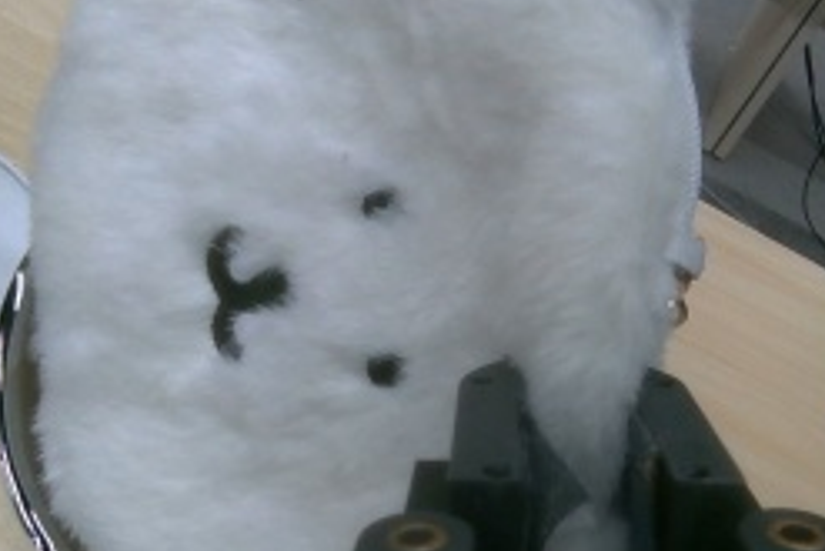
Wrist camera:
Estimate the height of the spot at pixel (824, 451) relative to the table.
Its height is 0.0 inches.
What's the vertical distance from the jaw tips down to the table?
The tips are 5.1 inches up.
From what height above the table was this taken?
The camera is at 8.6 inches.
